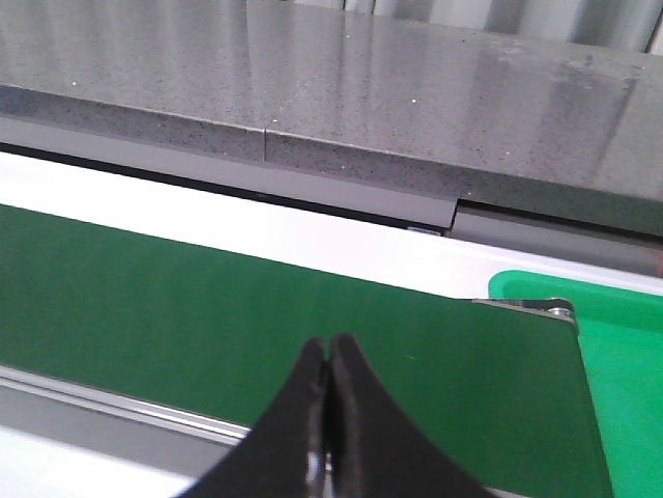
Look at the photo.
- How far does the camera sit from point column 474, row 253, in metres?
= 0.559
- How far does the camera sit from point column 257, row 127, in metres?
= 0.550
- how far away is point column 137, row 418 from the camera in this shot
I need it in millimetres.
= 307
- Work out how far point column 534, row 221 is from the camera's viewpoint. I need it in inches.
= 21.9
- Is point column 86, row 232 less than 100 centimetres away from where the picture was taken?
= Yes.
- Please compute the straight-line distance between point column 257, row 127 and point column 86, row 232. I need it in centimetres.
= 21.1
